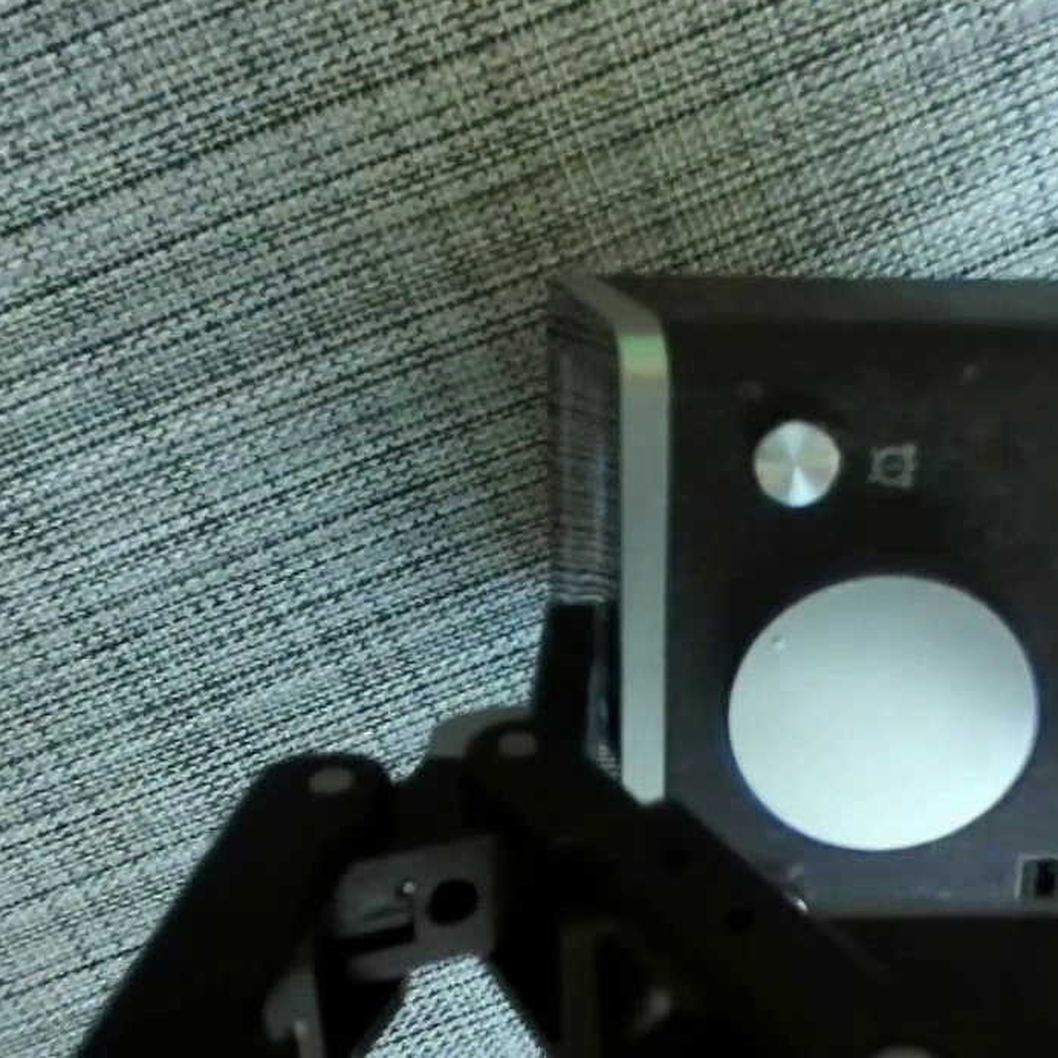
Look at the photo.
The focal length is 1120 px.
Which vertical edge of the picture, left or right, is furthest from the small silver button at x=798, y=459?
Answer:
Left.
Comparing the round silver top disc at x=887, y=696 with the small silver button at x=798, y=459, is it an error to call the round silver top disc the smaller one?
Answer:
Yes.
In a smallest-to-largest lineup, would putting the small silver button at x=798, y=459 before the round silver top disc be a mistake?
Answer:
No.
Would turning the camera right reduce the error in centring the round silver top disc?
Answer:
Yes.
